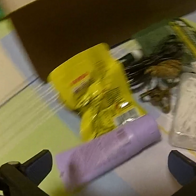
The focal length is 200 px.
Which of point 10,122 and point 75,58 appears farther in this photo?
point 10,122

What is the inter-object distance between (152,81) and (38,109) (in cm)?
14.8

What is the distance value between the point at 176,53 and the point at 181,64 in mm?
15

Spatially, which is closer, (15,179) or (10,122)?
(15,179)

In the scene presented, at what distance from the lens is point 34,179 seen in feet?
0.360

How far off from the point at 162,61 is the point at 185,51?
0.191 ft

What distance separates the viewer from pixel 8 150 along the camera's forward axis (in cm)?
21.7

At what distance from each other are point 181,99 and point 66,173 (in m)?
0.139

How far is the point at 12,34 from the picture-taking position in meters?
0.371

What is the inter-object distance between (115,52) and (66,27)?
0.091m

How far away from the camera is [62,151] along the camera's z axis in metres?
0.196

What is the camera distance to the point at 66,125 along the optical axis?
0.225 meters

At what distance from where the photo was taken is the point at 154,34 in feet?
0.819

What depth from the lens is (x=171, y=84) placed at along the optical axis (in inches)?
8.96

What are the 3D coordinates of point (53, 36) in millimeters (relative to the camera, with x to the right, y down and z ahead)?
(-55, -75, 227)

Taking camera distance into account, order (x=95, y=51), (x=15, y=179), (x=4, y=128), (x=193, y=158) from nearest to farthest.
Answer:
(x=15, y=179)
(x=193, y=158)
(x=95, y=51)
(x=4, y=128)

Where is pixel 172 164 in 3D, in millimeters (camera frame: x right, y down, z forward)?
(53, 47, 125)

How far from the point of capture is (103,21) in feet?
0.813

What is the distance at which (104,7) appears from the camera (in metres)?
0.232

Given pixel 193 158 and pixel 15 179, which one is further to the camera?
pixel 193 158

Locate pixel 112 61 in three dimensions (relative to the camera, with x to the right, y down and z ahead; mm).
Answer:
(16, -40, 215)

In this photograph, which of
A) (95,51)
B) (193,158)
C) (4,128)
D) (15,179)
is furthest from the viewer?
(4,128)

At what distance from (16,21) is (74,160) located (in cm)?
15.8
